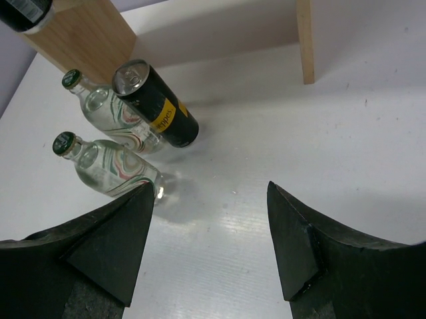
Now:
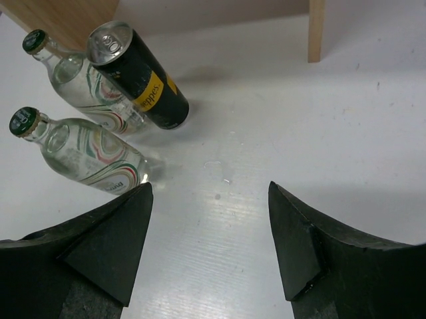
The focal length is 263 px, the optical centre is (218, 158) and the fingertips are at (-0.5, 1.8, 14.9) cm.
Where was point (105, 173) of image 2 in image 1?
[127, 186]
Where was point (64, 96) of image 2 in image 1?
[92, 121]
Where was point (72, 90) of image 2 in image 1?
[98, 116]
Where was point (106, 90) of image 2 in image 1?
[127, 115]
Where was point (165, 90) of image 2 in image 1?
[177, 113]
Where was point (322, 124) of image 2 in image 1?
[317, 138]
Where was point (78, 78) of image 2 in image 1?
[103, 106]
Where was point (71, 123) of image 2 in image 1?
[99, 144]
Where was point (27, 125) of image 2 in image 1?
[66, 146]
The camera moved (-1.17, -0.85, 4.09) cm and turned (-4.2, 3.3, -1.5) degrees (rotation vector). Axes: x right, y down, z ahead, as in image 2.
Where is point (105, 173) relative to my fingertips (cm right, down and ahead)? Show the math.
In image 1: (127, 186)
Lens distortion: small
Without the rotation = (127, 186) rotated by (4.2, -3.3, 1.5) degrees = (110, 164)
Shift in y = 164 - 173 = -9 px, too small to triangulate
Estimated depth ~ 28.8 cm
Right of the camera = (x - centre x) * depth / focal length = (105 - 218) * 28.8 / 263 = -12.4 cm
Down from the camera = (y - centre y) * depth / focal length = (173 - 158) * 28.8 / 263 = 1.6 cm
From the fingertips = (right, down, depth) - fingertips = (-12.4, 1.6, 28.8) - (-0.5, 1.8, 14.9) = (-11.9, -0.2, 13.9) cm
Between the fingers? no
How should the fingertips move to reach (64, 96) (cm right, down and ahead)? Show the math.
In image 1: (92, 121)
Lens distortion: small
Without the rotation = (92, 121) rotated by (4.2, -3.3, 1.5) degrees = (72, 96)
Shift in x = 72 - 64 = 8 px, too small to triangulate
Estimated depth ~ 29.8 cm
Right of the camera ~ -17.7 cm
Down from the camera ~ -7.1 cm
From the fingertips = (right, down, depth) - fingertips = (-17.7, -7.1, 29.8) - (-0.5, 1.8, 14.9) = (-17.2, -8.9, 14.9) cm
Between the fingers? no
